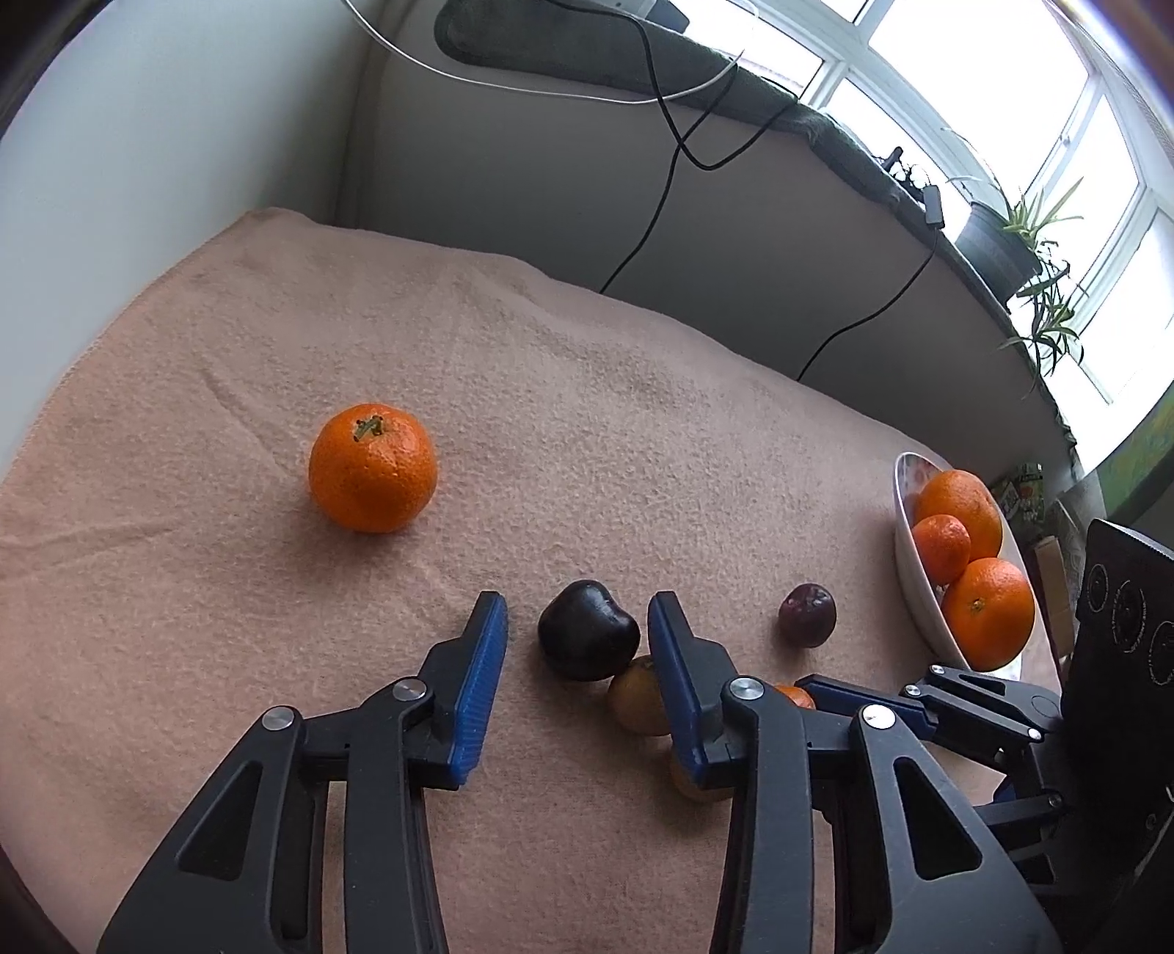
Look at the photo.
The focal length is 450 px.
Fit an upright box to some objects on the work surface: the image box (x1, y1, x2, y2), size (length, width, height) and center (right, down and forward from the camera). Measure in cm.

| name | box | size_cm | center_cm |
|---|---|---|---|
| black round fruit | [538, 580, 641, 682] | [2.6, 2.0, 1.8] | [-0.1, 4.4, 11.5] |

